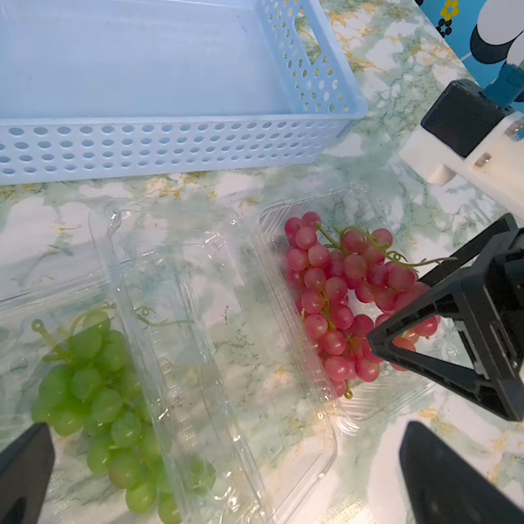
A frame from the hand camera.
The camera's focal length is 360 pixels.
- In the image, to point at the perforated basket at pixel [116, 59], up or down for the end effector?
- Up
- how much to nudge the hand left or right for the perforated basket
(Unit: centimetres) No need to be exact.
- Left: 11 centimetres
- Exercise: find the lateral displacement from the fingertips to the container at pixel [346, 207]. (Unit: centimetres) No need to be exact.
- Right: 14 centimetres
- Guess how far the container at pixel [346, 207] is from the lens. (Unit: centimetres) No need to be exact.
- 39 centimetres
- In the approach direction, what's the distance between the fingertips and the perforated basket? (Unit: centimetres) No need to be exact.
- 36 centimetres
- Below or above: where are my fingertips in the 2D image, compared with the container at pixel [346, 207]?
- Below
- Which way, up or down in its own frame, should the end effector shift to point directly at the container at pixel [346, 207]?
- Down
